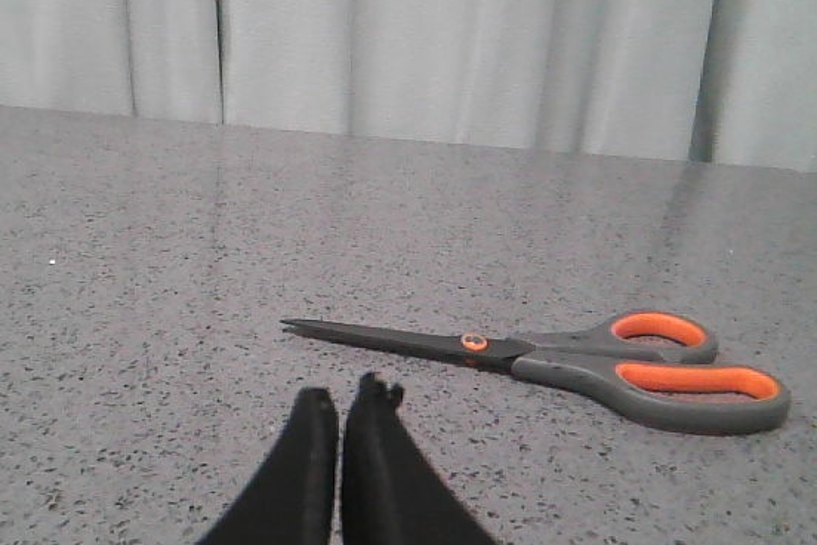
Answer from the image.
The horizontal offset in the image from the tool tip to the whole scissors at (566, 360) is 9.2 centimeters to the right.
Depth-wise, along the approach, the whole scissors at (566, 360) lies in front of the fingers by 15.9 centimeters.
